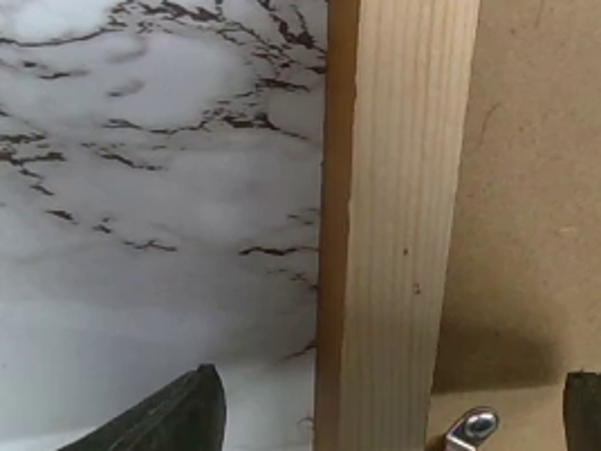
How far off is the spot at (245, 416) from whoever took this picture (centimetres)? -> 15.9 centimeters
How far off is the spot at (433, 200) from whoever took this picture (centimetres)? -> 12.0 centimeters
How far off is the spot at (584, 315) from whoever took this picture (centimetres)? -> 15.4 centimeters
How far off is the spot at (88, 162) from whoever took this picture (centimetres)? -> 13.1 centimeters
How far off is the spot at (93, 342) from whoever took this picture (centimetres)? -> 14.6 centimeters
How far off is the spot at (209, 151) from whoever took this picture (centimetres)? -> 13.2 centimeters
